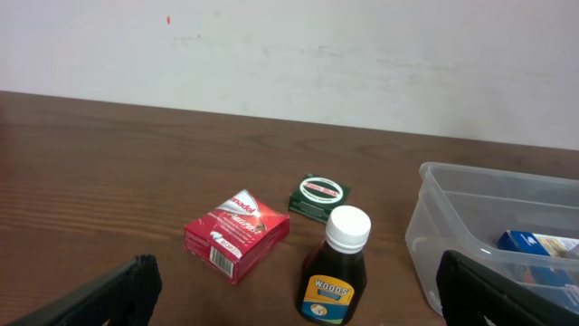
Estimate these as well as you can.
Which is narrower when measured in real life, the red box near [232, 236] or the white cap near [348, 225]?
The white cap

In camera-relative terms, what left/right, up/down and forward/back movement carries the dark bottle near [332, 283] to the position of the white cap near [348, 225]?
Right: 0.9 centimeters, up: 4.8 centimeters, back: 1.8 centimeters

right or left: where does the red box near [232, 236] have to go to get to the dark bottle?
Right

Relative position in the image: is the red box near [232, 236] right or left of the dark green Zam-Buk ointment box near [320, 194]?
Left

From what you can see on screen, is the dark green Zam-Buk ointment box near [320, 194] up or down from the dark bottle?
Up

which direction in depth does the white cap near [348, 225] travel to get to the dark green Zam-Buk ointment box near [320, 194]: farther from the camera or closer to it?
Farther

